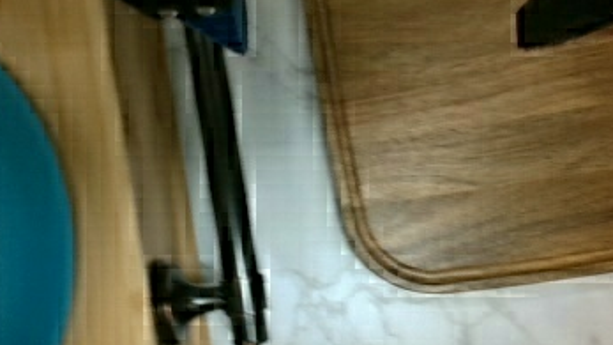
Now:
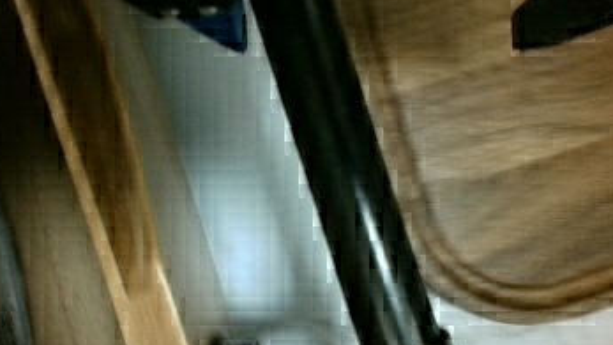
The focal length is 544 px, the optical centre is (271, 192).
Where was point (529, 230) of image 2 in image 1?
[422, 236]
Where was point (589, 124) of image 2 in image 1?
[467, 178]
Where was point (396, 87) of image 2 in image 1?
[353, 143]
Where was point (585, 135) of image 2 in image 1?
[464, 184]
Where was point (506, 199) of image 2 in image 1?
[410, 216]
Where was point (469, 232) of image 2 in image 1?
[386, 232]
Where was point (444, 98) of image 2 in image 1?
[381, 152]
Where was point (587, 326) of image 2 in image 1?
[464, 306]
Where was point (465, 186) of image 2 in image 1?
[387, 205]
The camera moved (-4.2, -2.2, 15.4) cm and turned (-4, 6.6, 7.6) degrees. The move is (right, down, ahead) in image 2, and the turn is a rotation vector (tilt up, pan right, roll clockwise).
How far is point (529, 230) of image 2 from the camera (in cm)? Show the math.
In image 1: (422, 236)
Lens distortion: small
With the camera's turn undone = (422, 236) rotated by (4, -6.6, -7.6) degrees = (358, 182)
Shift in x = 358 − 529 = -171 px
Pixels from centre = 358 − 271 = 87 px
Depth = (focal length × move right − pixels from centre × move ahead) ÷ shift = (544 × (-4.2) − 87 × 15.4) ÷ (-171) = (-2284.8 − 1339.8) ÷ (-171) = -3624.6 ÷ (-171) = 21.2 cm
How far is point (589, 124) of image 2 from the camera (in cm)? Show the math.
In image 1: (467, 178)
Lens distortion: small
With the camera's turn undone = (467, 178) rotated by (4, -6.6, -7.6) degrees = (394, 120)
Shift in x = 394 − 589 = -195 px
Pixels from centre = 394 − 271 = 123 px
Depth = (focal length × move right − pixels from centre × move ahead) ÷ shift = (544 × (-4.2) − 123 × 15.4) ÷ (-195) = (-2284.8 − 1894.2) ÷ (-195) = -4179 ÷ (-195) = 21.4 cm
